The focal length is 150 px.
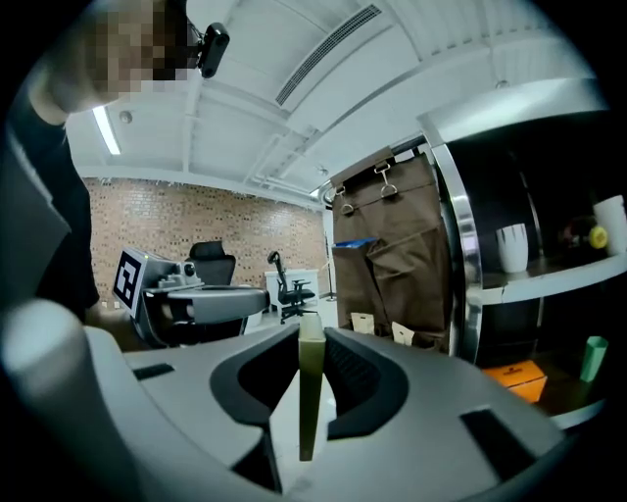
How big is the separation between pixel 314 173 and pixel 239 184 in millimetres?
1634

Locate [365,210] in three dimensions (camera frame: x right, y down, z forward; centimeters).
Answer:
(11.6, -8.7, 30.8)

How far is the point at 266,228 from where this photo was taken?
317.0 centimetres

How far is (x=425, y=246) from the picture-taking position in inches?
7.33

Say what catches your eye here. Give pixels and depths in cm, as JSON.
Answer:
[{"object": "bag", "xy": [387, 256], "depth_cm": 22.7}]

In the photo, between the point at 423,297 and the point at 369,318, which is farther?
the point at 369,318

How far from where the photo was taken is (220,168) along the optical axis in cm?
241.0

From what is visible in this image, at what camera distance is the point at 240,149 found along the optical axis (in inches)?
82.74

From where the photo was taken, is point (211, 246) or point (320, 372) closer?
point (320, 372)

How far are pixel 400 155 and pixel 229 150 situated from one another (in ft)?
9.408

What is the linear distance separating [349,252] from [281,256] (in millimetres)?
3110

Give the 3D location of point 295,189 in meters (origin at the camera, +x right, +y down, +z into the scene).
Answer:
(-0.426, -1.445, 3.396)

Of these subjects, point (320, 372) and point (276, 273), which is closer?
point (320, 372)

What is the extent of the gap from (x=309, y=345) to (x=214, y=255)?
1.466 metres

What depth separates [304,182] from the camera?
329.0cm

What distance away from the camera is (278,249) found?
3.280 m

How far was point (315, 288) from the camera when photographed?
3120mm

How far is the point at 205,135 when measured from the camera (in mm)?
1631
